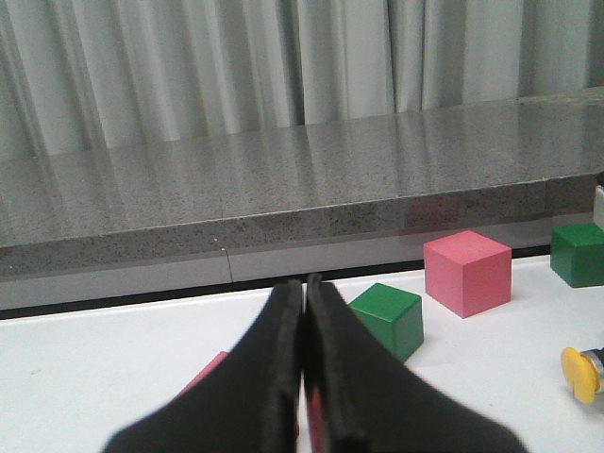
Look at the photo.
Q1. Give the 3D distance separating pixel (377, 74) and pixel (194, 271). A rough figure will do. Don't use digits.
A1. seven hundred forty-three millimetres

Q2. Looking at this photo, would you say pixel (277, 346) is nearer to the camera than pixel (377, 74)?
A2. yes

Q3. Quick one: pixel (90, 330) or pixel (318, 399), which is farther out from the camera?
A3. pixel (90, 330)

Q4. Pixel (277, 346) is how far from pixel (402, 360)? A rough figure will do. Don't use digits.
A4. three hundred fifty-one millimetres

